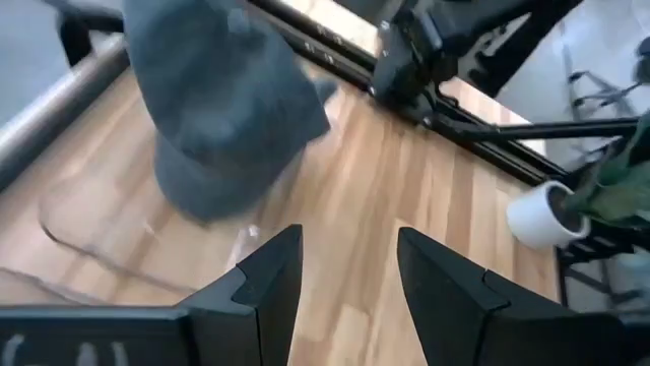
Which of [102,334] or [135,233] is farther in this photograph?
[135,233]

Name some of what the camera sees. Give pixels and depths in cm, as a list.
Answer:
- pot (537, 215): 54.3 cm
- grey caps (224, 113): 27.4 cm

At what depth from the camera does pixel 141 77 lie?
26.2 cm

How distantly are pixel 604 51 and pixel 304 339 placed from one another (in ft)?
12.10

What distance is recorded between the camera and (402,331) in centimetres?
40.7

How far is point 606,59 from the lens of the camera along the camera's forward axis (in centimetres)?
278.4

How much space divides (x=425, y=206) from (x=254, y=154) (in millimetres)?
326

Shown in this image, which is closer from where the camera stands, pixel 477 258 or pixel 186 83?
pixel 186 83

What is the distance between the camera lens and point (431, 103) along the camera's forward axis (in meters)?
0.57

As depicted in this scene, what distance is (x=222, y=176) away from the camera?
0.981 ft

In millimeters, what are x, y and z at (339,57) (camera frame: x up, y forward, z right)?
(227, 580, 22)

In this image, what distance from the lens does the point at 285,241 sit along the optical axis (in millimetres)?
89

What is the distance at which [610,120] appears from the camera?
53.2 cm

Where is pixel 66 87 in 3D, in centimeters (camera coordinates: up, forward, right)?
(11.2, 37.3, -29.9)

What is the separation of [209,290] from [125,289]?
1.058 ft

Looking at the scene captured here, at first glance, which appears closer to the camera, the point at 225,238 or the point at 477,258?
the point at 225,238

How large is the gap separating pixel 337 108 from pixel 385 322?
0.33 metres

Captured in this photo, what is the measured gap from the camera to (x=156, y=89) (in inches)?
10.45
